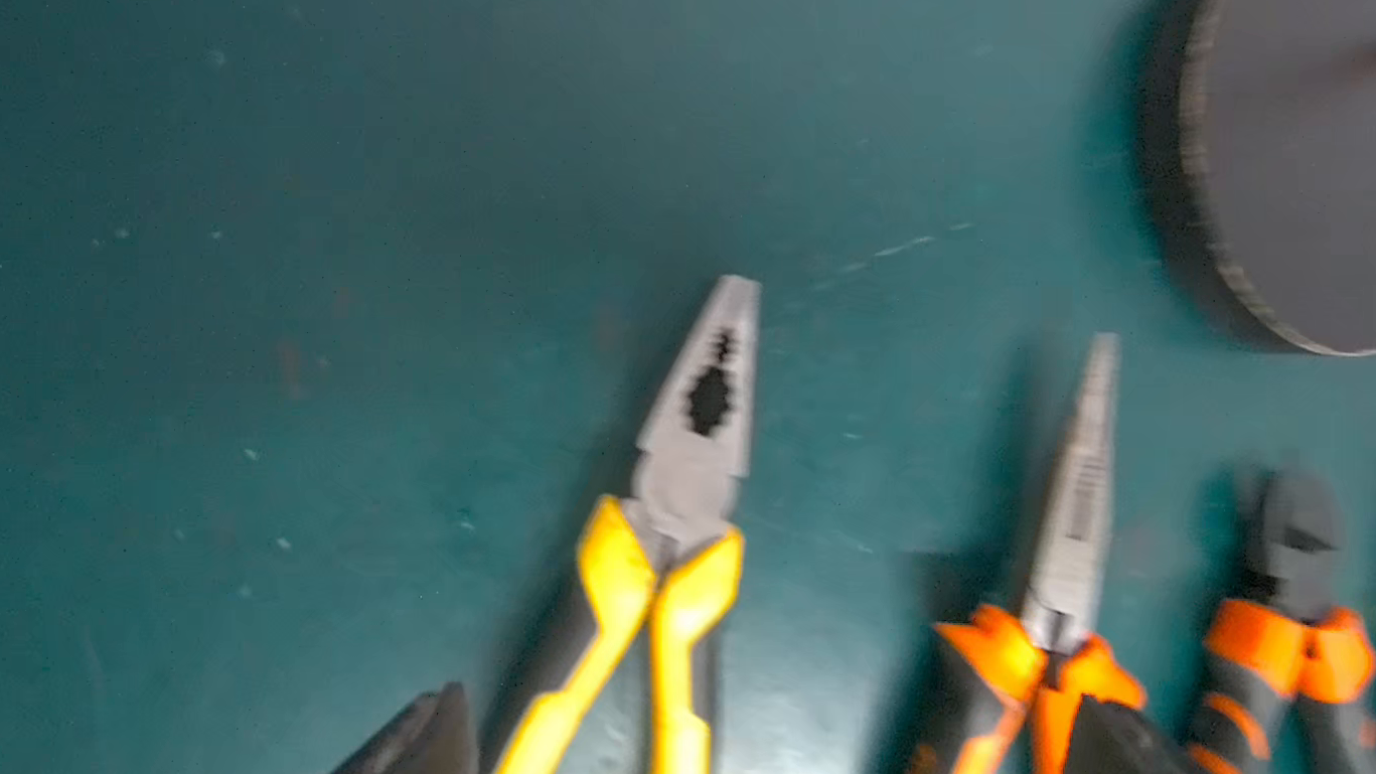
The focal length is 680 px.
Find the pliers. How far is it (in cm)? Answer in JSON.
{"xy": [1021, 662], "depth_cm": 16.5}
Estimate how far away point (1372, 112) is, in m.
0.191
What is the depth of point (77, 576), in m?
0.129
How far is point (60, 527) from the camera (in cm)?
12.8
